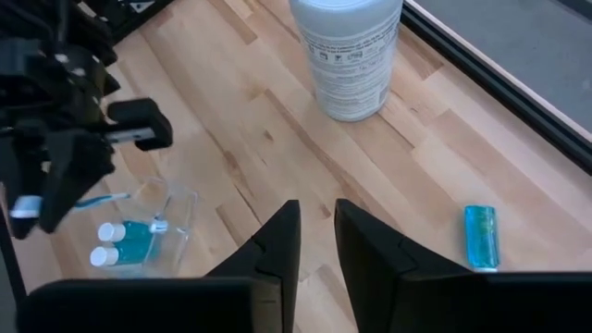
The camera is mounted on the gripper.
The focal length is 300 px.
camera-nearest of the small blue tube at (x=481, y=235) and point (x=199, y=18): The small blue tube at (x=481, y=235)
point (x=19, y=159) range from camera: 9 inches
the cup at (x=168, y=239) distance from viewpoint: 17 inches
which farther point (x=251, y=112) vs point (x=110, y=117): Point (x=251, y=112)
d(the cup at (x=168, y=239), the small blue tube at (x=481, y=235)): 16 inches
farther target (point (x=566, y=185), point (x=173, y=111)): Point (x=173, y=111)
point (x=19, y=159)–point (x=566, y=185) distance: 22 inches
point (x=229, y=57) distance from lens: 21 inches
